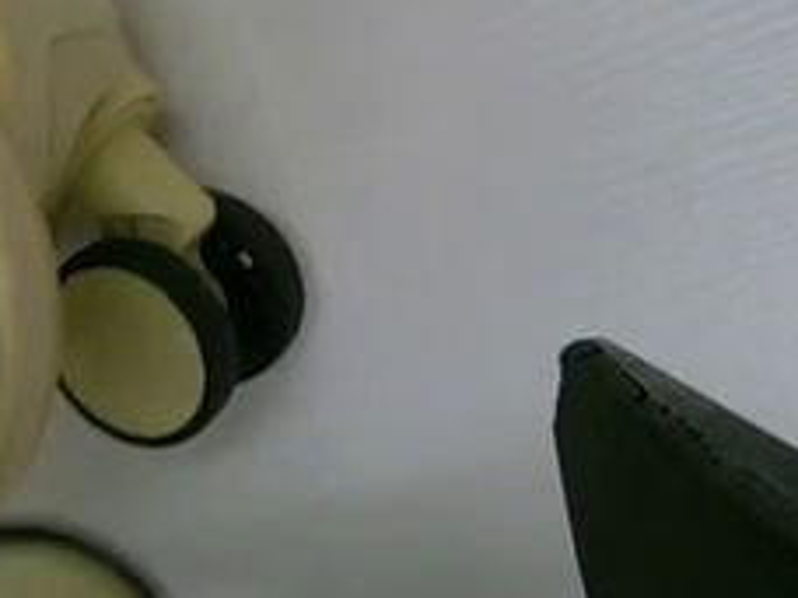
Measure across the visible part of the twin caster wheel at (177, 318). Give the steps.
Real size: about 4.5 cm
Edge pixels: (147, 242), (216, 414)
Apparent size = sqrt((216 - 147)^2 + (414 - 242)^2) = 185 px
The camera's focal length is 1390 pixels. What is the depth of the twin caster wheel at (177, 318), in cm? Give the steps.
Depth = focal length * real size / apparent size = 1390 * 4.5 / 185 = 33.8 cm
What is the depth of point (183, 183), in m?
0.348
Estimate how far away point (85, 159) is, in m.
0.340
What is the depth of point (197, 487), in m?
0.397
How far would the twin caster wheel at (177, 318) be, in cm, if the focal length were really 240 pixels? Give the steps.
Depth = focal length * real size / apparent size = 240 * 4.5 / 185 = 5.8 cm
